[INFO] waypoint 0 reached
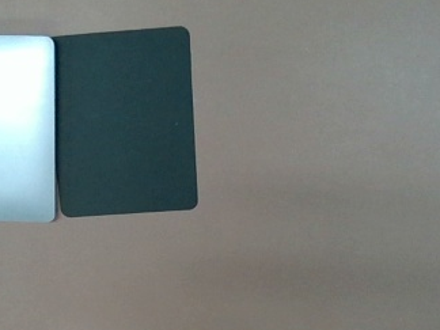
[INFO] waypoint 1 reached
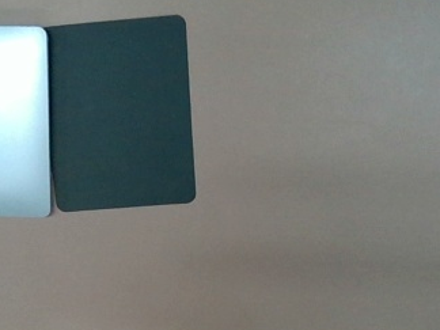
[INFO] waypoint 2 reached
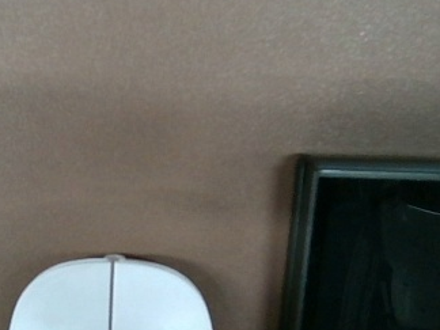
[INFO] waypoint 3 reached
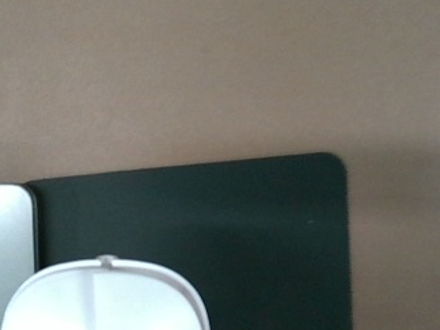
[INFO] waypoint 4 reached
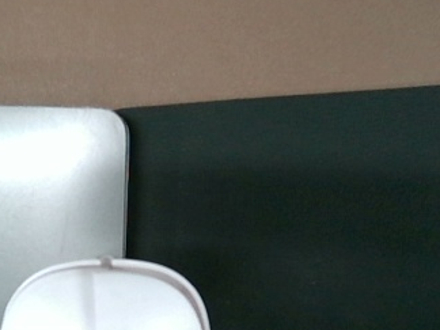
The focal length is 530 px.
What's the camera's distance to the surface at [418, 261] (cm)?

21.2 centimeters

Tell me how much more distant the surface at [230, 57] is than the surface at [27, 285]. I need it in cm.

8.9 centimeters

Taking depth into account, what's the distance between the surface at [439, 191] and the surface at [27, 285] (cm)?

15.9 centimeters

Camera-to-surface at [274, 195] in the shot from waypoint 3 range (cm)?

26.2 centimeters

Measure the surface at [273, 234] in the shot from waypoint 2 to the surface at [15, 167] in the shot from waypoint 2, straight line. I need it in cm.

7.3 centimeters

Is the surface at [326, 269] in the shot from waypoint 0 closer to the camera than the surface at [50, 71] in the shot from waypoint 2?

No

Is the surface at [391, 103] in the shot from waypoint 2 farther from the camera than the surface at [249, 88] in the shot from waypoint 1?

No

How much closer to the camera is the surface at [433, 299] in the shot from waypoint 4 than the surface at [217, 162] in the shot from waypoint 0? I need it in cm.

41.5 centimeters

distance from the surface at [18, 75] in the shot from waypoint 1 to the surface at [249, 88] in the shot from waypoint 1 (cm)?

25.6 centimeters

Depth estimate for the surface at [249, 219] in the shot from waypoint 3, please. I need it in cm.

26.2 centimeters

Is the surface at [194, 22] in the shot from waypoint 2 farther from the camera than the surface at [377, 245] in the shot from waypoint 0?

No

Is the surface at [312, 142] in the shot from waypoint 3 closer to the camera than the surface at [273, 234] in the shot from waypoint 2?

No

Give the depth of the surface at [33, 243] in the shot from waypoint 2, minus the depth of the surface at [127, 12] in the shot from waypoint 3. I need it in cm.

-11.7 centimeters

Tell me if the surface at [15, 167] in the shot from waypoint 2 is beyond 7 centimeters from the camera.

Yes

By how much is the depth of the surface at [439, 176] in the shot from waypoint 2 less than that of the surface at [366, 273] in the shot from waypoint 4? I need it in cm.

7.4 centimeters

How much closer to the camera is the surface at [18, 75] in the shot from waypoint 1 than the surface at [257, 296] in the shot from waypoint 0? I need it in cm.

8.6 centimeters

